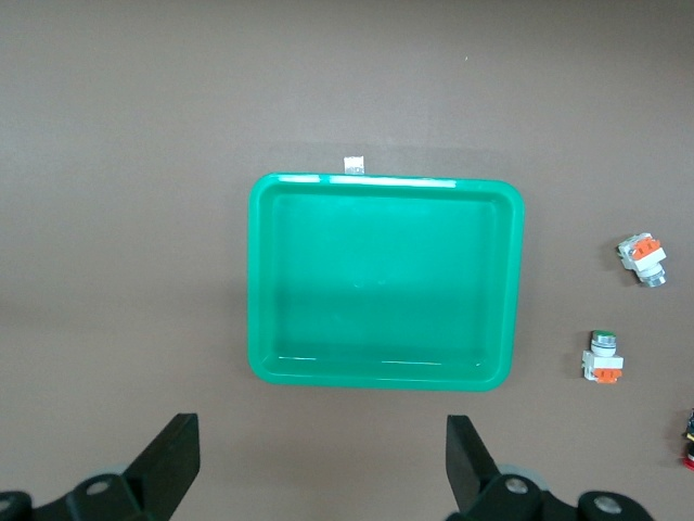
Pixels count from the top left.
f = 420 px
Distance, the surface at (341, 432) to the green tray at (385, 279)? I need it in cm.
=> 21.8cm.
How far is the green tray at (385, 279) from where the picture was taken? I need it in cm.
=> 54.3cm.
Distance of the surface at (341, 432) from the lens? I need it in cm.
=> 57.0cm.
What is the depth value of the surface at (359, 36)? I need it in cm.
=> 50.6cm.
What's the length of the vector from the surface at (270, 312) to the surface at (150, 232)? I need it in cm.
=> 18.5cm.
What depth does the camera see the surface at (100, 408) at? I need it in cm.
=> 56.9cm.
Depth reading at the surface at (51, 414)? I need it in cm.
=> 57.1cm.
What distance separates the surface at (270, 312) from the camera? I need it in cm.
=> 54.3cm.
